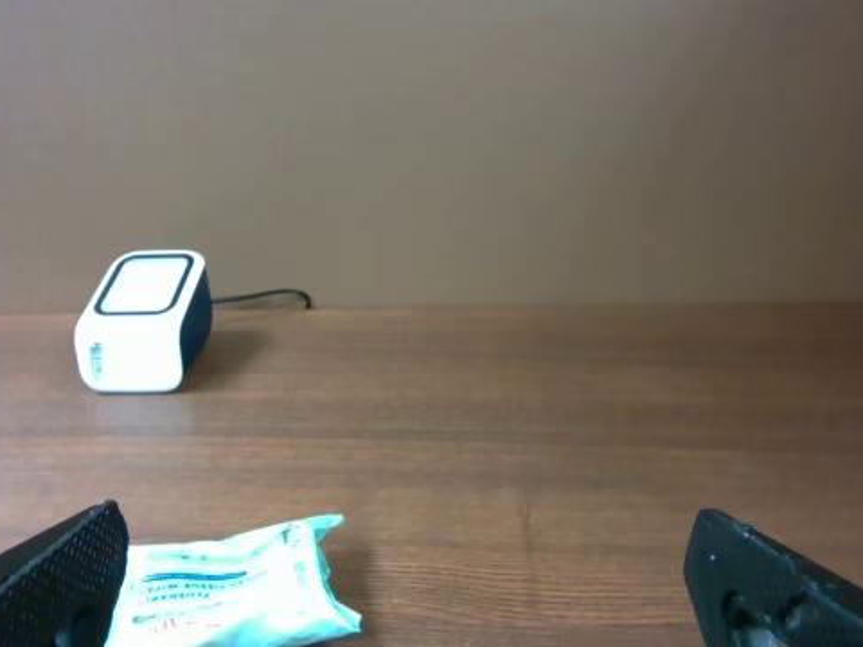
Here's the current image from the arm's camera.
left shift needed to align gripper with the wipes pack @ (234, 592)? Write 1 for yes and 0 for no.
1
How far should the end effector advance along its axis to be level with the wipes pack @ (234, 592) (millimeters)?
Roughly 122 millimeters.
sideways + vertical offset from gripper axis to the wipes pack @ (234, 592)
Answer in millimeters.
81 millimeters to the left, then 157 millimeters down.
